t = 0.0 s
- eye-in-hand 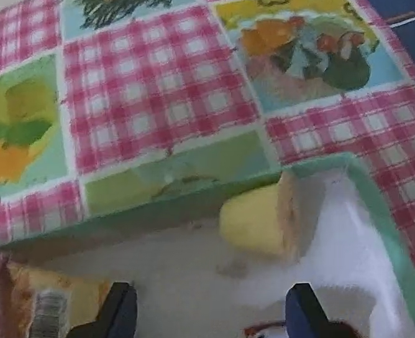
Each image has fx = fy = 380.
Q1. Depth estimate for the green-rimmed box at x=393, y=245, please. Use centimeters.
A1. 17.8

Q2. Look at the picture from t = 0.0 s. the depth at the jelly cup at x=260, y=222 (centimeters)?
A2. 17.8

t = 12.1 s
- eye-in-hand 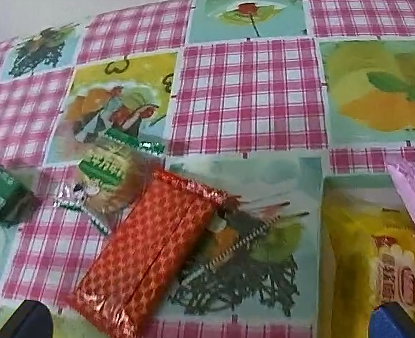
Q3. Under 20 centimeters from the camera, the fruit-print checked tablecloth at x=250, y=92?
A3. no

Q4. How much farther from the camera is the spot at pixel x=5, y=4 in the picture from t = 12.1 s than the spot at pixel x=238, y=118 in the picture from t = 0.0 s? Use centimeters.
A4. 18.6

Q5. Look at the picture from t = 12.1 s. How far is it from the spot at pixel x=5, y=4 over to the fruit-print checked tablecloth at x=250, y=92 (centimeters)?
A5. 36.9

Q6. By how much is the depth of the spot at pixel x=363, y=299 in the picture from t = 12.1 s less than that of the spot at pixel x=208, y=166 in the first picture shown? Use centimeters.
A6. 6.7

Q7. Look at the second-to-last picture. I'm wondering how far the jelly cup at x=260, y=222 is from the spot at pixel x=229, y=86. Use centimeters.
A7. 11.5

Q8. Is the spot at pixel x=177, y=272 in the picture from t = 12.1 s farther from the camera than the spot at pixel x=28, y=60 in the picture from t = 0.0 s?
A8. no

